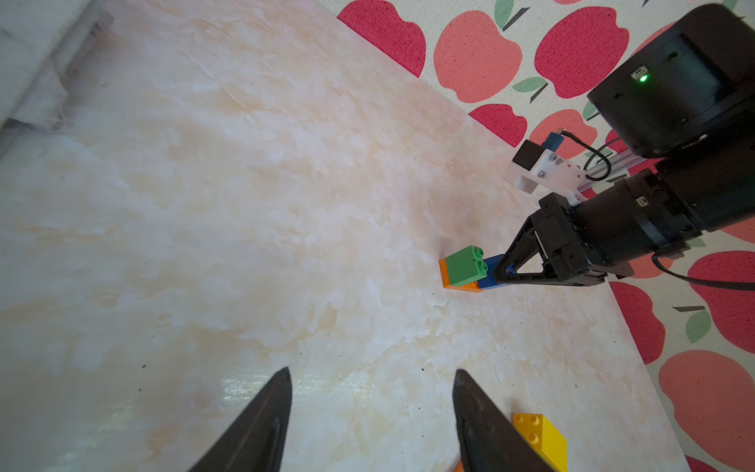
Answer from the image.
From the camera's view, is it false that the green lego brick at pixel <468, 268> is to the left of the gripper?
yes
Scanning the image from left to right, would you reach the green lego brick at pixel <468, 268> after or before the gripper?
after
